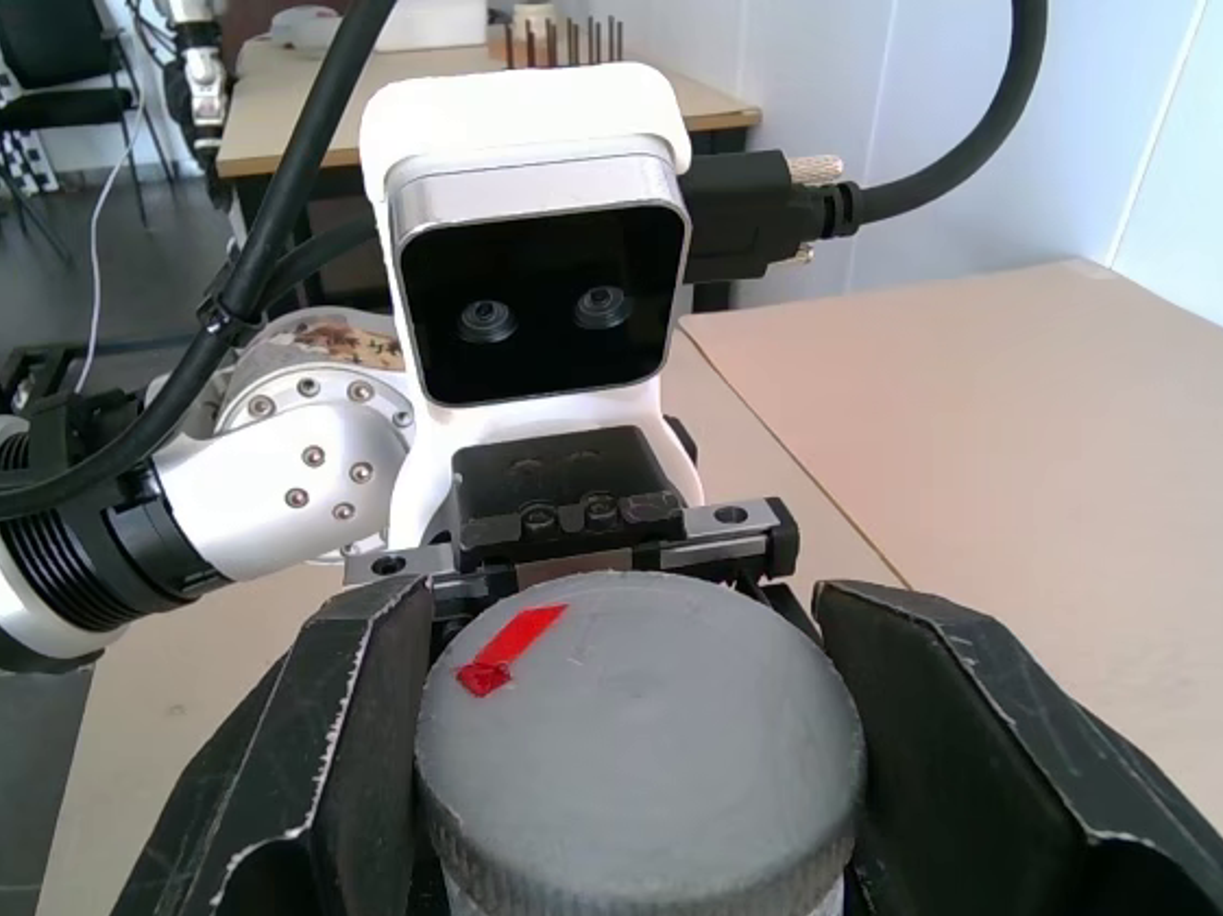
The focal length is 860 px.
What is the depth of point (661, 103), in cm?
11.8
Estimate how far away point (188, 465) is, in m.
0.199
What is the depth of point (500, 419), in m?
0.152
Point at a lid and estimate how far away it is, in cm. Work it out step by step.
Pixel: (639, 775)
Edges: (419, 767), (862, 767)
Size in the image = 862 − 419 = 443 px
Physical size ≈ 4.3 cm
Distance = focal length × physical size / size in the image = 860 × 4.3 / 443 = 8.3 cm
